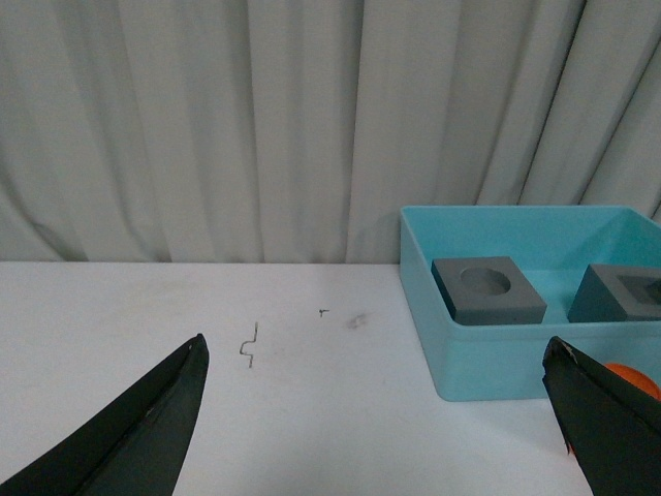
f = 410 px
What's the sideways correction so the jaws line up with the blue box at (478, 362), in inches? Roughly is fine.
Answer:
5 right
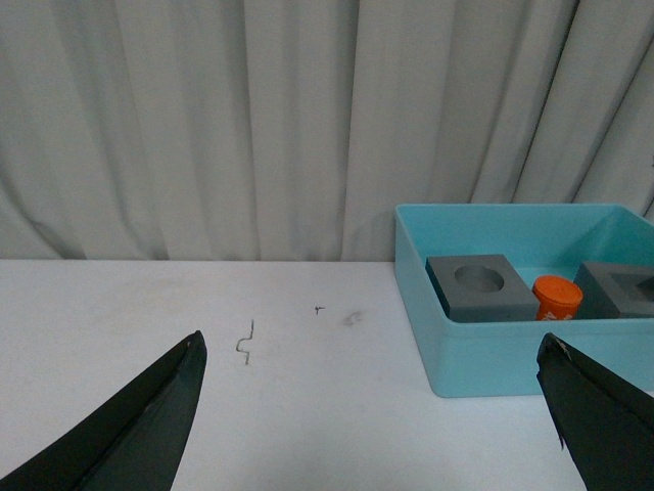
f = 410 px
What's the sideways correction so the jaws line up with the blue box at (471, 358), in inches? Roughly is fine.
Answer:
5 right
